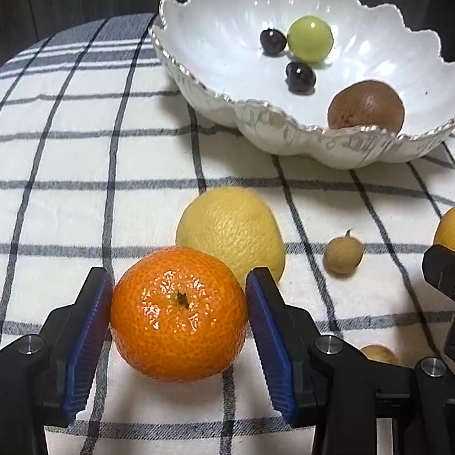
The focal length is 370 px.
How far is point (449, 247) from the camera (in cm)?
13.9
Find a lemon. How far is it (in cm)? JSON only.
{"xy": [227, 223], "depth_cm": 16.5}
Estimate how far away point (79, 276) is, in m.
0.20
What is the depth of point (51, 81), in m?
0.34
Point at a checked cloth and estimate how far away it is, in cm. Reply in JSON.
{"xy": [79, 157], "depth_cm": 26.8}
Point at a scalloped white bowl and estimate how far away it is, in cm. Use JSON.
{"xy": [204, 39], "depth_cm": 33.6}
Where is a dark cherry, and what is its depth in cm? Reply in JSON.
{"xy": [299, 74], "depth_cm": 29.5}
